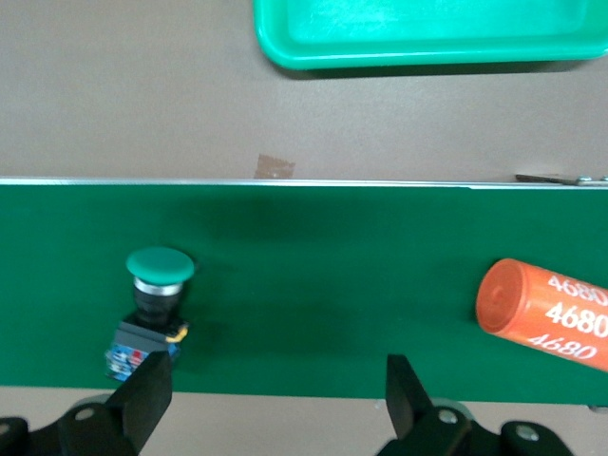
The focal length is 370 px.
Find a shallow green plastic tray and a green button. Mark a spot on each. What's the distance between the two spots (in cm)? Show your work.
Shallow green plastic tray: pixel (302, 33), depth: about 26.8 cm
Green button: pixel (161, 266), depth: about 22.7 cm
Difference in the image plane: about 18.8 cm
Depth difference = 26.8 - 22.7 = 4.1 cm
Total distance = sqrt(difference in the image plane^2 + depth difference^2) = sqrt(18.8^2 + 4.1^2) = 19.2 cm
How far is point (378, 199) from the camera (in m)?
0.224
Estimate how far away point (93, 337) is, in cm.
25.3
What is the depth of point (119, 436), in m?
0.092
